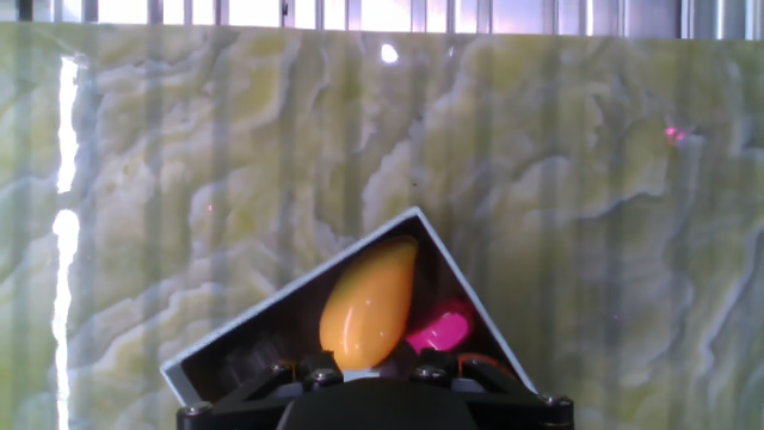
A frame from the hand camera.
Question: Measured side to side, is the mango-like fruit larger than 2cm? (Y/N)
Answer: Y.

Question: Longest side of the mango-like fruit — how long?
Answer: 6.9cm.

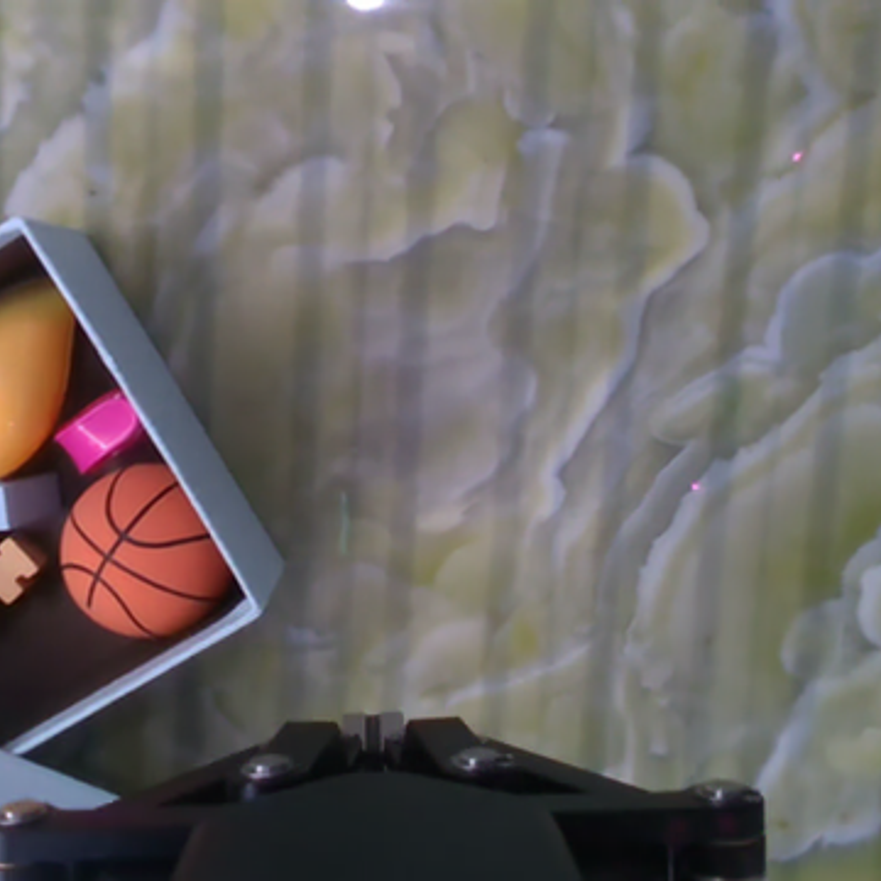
Question: Measured side to side, is the orange basketball larger than 7.3cm? (Y/N)
Answer: N.

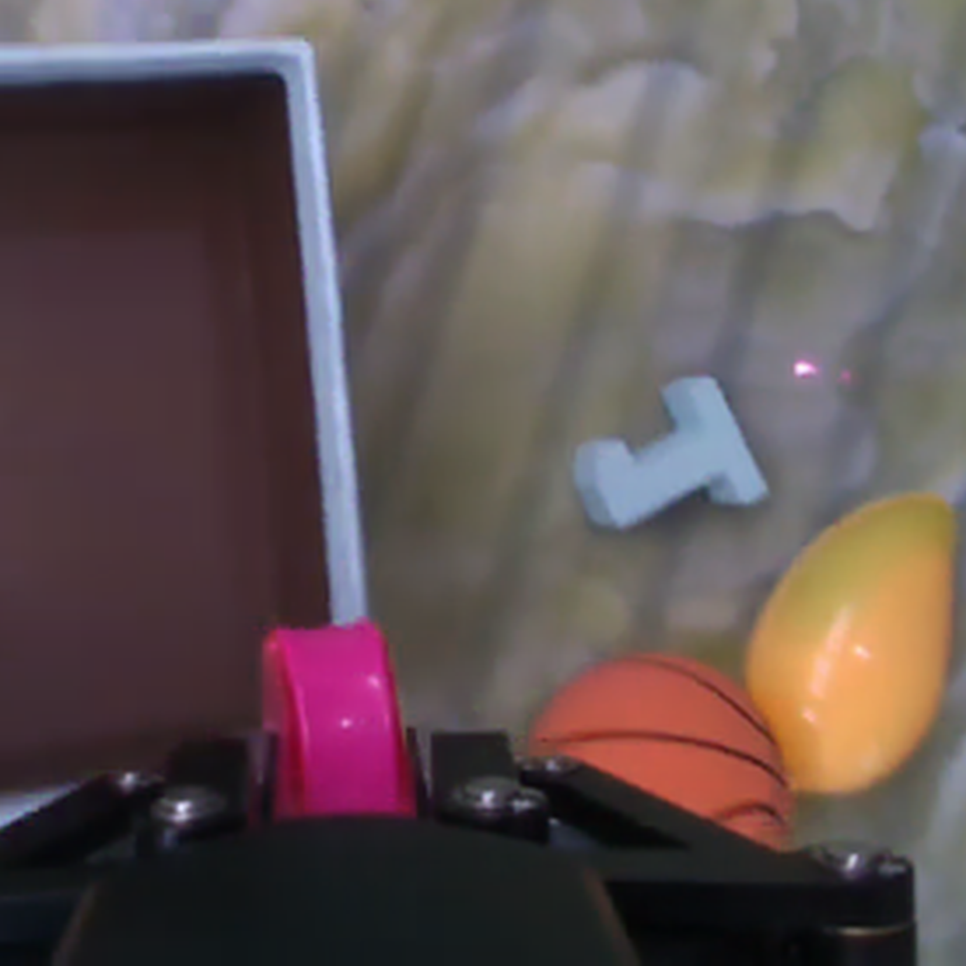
Question: Measured side to side, is the yellow-orange mango-like fruit larger than 10cm? (Y/N)
Answer: N.

